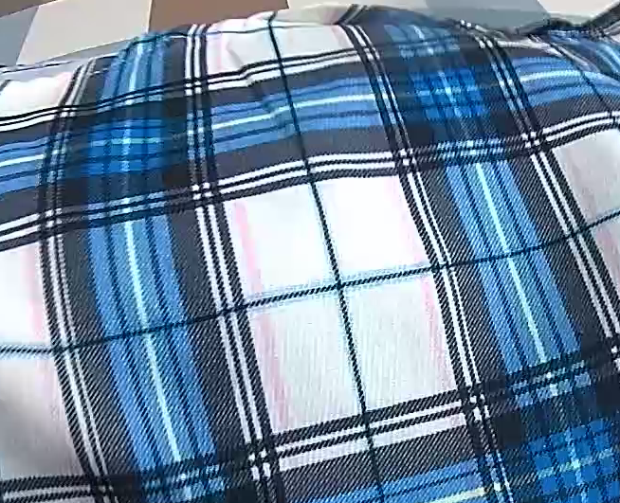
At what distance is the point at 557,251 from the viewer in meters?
0.120

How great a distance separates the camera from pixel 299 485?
0.102 meters

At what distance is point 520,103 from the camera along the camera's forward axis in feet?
0.452

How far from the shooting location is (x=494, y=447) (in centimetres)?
10.3

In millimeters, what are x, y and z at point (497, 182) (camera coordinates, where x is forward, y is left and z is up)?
(129, -42, 17)

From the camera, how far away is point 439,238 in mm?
123

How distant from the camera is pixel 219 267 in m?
0.121

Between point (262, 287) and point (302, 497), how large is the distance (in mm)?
42

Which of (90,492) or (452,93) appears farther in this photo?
(452,93)

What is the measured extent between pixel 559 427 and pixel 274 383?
5.7 cm

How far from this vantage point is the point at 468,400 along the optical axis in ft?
0.353

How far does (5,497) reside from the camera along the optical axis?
0.333 feet

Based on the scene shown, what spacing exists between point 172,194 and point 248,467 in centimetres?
6.3

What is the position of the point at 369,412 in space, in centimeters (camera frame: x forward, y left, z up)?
(10.7, -1.1, -3.0)

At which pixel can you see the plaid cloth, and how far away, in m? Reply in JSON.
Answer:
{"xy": [336, 312], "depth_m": 0.115}

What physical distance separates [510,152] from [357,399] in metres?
0.069
